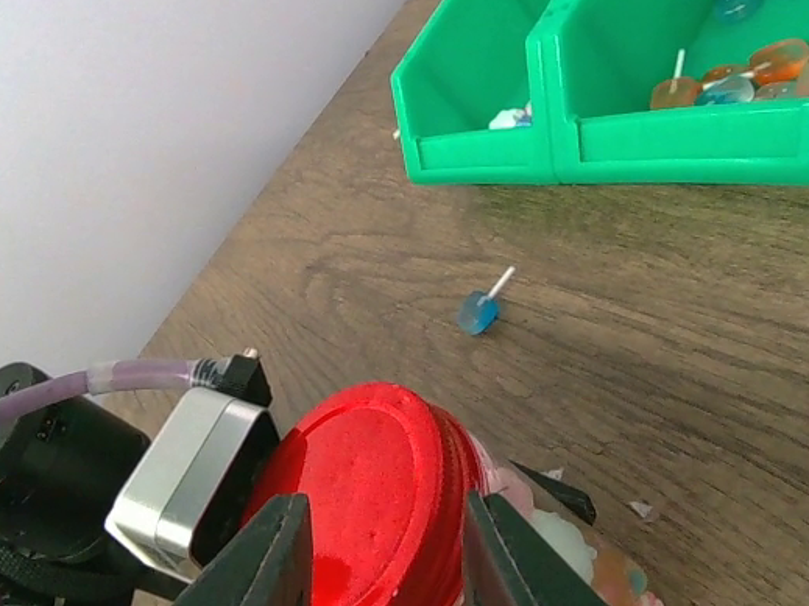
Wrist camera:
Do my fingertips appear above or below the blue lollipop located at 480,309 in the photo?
Below
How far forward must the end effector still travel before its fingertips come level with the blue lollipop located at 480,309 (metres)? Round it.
0.21 m
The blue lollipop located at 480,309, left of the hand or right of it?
Right
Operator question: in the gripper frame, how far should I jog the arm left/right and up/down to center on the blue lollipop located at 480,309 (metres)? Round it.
Right 0.05 m, then down 0.06 m
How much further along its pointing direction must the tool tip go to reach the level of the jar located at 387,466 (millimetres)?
29 mm
